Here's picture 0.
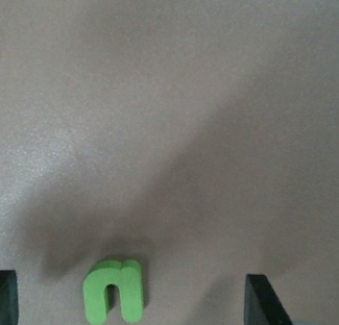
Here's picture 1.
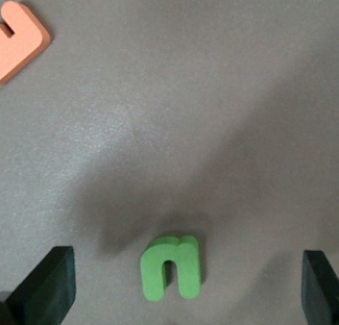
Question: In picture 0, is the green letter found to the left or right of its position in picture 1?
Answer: left

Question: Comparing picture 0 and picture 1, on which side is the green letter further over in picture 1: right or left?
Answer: right

